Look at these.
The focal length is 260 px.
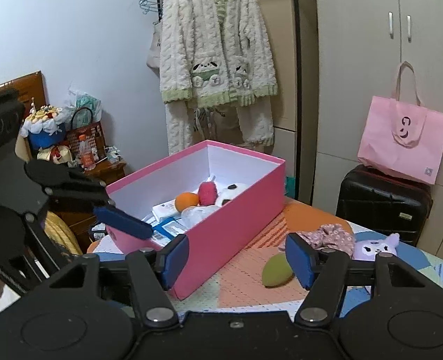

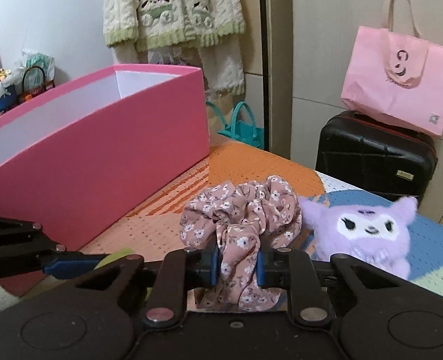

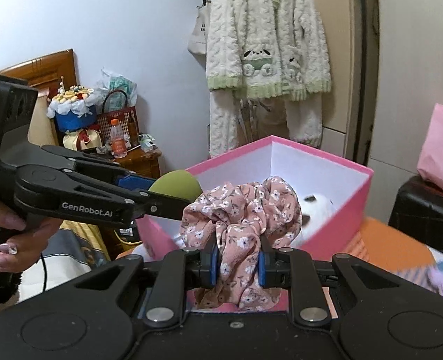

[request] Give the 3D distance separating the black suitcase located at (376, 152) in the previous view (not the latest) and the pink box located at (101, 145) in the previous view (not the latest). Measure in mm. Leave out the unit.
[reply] 656
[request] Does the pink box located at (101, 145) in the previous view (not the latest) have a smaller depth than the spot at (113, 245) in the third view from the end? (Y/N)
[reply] Y
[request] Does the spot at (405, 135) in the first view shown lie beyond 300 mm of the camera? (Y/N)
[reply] Y
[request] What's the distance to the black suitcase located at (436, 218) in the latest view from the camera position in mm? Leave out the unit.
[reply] 616
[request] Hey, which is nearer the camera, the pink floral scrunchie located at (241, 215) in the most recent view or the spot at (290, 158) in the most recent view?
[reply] pink floral scrunchie located at (241, 215) in the most recent view
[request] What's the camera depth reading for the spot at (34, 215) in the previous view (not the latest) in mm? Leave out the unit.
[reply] 169
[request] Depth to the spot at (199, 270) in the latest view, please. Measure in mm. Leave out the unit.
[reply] 98
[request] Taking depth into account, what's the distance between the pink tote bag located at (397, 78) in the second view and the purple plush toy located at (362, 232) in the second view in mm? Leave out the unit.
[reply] 629
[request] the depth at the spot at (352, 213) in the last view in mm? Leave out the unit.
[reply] 316
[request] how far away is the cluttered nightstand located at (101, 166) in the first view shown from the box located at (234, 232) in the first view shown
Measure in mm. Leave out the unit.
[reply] 1017
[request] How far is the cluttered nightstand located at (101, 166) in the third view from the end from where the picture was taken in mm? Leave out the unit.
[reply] 1192
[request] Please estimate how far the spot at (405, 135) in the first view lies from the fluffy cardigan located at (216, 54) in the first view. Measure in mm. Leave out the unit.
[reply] 813
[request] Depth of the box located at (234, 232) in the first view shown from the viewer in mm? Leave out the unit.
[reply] 396
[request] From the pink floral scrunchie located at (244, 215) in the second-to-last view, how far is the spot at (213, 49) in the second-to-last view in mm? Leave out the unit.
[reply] 1102
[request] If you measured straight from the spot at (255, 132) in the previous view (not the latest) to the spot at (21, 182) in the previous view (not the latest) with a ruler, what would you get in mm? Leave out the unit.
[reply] 989
